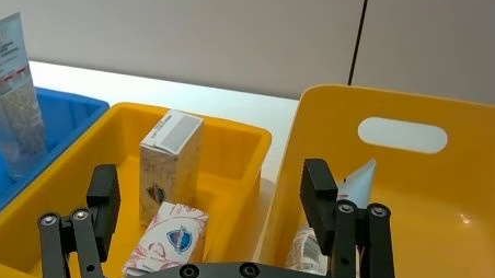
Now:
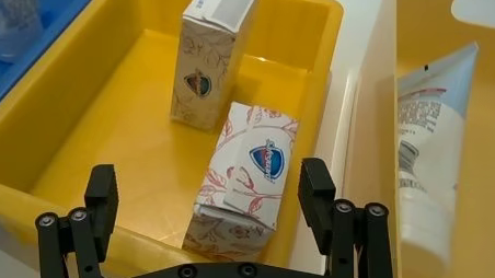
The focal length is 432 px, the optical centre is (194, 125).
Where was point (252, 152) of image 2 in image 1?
[168, 234]
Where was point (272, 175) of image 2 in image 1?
[180, 249]
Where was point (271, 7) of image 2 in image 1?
[220, 136]
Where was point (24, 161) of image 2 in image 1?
[20, 253]
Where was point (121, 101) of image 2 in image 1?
hidden
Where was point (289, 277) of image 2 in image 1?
on the gripper
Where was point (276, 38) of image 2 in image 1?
[227, 160]
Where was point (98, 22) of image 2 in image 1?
[87, 149]
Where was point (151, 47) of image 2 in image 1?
[132, 168]
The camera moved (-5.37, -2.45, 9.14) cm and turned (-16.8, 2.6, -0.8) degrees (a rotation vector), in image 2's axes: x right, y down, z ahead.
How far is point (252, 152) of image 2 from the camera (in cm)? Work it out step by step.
Same point in image 1: (168, 234)
Lens distortion: small
Corrected for the turn = (168, 234) rotated by (16.8, -2.6, 0.8) degrees = (149, 105)
Parallax in x = 149 - 252 = -103 px
Pixels from centre = 149 - 194 = -45 px
Depth = (focal length * move right - pixels from centre * move ahead) / parallax = (432 * (-5.37) - (-45) * 9.14) / (-103) = (-2319.84 - (-411.3)) / (-103) = -1908.54 / (-103) = 18.5 cm
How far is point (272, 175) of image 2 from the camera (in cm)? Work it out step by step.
Same point in image 1: (180, 249)
Lens distortion: small
Corrected for the turn = (180, 249) rotated by (16.8, -2.6, 0.8) degrees = (160, 119)
Parallax in x = 160 - 272 = -112 px
Pixels from centre = 160 - 194 = -34 px
Depth = (focal length * move right - pixels from centre * move ahead) / parallax = (432 * (-5.37) - (-34) * 9.14) / (-112) = (-2319.84 - (-310.76)) / (-112) = -2009.08 / (-112) = 17.9 cm
